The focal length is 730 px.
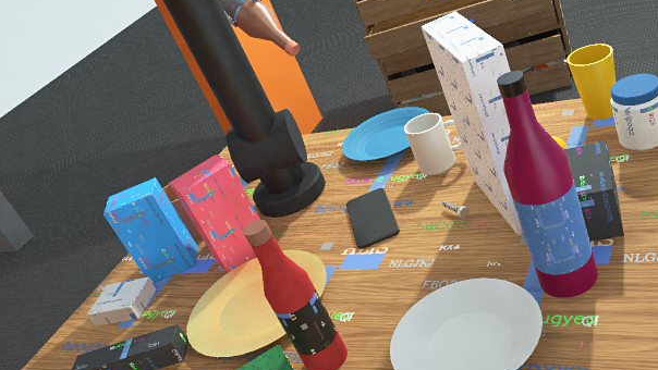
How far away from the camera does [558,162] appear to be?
0.824 meters

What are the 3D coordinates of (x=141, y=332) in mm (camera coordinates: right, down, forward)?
(-309, 244, 1234)

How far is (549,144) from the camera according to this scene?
2.703 feet

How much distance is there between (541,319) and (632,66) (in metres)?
2.122

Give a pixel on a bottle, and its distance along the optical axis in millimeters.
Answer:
(296, 304), 915 millimeters

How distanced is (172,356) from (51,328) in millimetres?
1835

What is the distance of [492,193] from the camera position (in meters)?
1.102

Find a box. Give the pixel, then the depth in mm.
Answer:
(596, 189), 938 mm

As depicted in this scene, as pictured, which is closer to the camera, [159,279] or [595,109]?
[595,109]

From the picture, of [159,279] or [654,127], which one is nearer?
[654,127]

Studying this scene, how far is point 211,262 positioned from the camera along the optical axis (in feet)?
4.373

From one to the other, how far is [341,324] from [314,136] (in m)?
0.649

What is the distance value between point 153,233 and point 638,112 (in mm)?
829

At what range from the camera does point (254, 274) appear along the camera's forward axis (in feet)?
4.032

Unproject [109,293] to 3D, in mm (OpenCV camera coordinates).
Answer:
(-386, 191, 1325)

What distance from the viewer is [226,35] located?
4.020 feet

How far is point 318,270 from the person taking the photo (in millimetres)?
1157

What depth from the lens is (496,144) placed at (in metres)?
0.979
